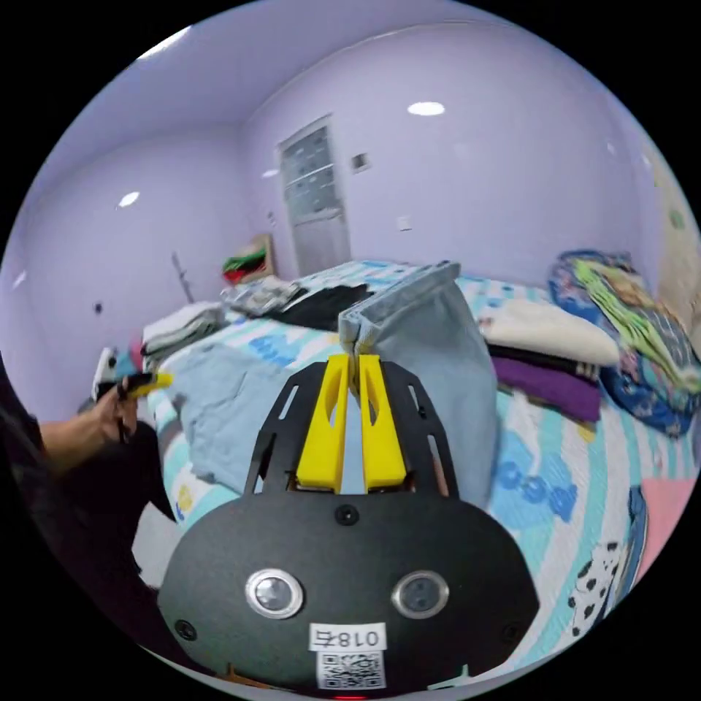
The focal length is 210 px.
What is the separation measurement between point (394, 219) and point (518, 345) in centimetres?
124.7

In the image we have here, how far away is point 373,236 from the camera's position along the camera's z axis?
1.36 metres

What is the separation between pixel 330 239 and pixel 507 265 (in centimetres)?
136.9

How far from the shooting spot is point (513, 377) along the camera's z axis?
0.33m

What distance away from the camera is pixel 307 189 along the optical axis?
1428 millimetres

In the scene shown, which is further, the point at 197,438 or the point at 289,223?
the point at 289,223

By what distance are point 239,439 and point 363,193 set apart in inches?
63.62

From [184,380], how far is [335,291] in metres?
0.67

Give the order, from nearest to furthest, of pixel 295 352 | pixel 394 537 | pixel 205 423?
pixel 394 537 < pixel 205 423 < pixel 295 352

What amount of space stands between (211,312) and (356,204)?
1.27m

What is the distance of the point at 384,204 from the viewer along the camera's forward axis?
1.17m

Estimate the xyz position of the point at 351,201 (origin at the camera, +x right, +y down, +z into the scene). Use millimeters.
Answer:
(-13, -1184, 1289)

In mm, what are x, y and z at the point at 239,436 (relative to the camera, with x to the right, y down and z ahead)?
(-193, 130, 308)

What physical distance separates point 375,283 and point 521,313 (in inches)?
29.30

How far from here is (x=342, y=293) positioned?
842mm

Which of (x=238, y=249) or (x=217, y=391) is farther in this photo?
(x=238, y=249)

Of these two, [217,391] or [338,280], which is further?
[338,280]

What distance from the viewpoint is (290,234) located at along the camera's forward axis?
183.5 centimetres

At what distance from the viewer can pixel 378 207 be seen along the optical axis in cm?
120.4

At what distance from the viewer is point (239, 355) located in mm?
487

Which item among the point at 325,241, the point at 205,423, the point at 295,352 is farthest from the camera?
the point at 325,241

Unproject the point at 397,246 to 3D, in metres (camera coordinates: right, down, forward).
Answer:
(0.306, -0.782, 1.293)

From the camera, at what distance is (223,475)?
24.7 cm
